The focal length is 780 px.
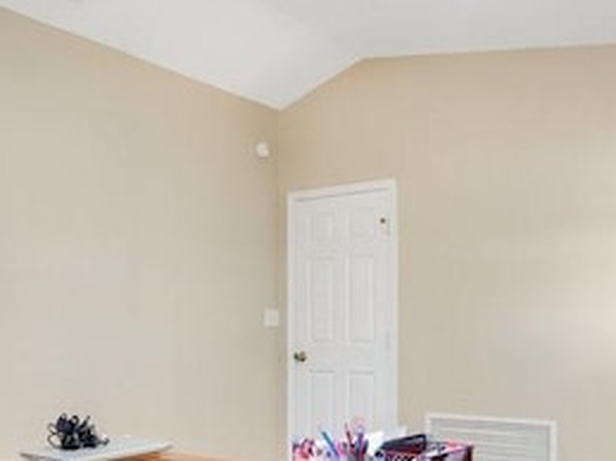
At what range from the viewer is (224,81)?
5.07 m

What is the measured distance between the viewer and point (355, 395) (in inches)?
197

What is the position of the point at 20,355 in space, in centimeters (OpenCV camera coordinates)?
(-141, 62, 376)

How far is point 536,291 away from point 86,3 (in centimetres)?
281

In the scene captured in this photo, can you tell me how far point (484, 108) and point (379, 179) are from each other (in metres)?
0.78

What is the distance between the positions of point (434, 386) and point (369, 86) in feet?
6.39

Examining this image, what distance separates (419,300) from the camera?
479 cm

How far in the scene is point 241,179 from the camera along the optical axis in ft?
17.2

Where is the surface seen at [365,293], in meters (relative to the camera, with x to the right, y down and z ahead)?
(0.37, 0.42, 5.04)

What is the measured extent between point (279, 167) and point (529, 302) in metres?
2.03

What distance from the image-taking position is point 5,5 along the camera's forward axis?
3894 millimetres

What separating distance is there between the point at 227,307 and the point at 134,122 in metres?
1.30

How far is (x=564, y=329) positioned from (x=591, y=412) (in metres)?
0.47

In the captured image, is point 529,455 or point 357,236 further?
point 357,236

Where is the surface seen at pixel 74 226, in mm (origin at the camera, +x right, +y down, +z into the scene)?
(-1226, -8, 4123)

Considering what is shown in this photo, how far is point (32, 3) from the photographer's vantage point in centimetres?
395

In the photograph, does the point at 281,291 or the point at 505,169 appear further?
the point at 281,291

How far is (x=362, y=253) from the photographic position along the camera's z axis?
5.07 meters

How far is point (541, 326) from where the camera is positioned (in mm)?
4336

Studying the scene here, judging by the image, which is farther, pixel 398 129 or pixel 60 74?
pixel 398 129

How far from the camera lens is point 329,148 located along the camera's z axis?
5.31 m
